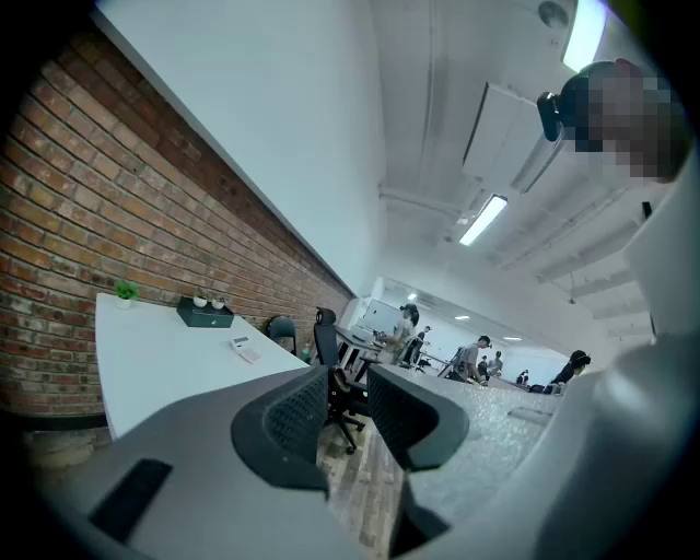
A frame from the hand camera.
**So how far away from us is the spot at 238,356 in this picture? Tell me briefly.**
The distance between the lens and the spot at 238,356 is 58.4 centimeters.

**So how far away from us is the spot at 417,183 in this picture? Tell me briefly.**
The distance between the lens and the spot at 417,183 is 226.8 centimeters.

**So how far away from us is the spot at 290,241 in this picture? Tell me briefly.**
The distance between the lens and the spot at 290,241 is 125.0 centimeters.

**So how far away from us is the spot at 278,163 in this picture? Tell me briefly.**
The distance between the lens and the spot at 278,163 is 69.7 centimeters.

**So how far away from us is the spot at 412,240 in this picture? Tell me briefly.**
The distance between the lens and the spot at 412,240 is 387.0 centimeters.

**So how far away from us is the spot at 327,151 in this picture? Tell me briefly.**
The distance between the lens and the spot at 327,151 is 96.6 centimeters.

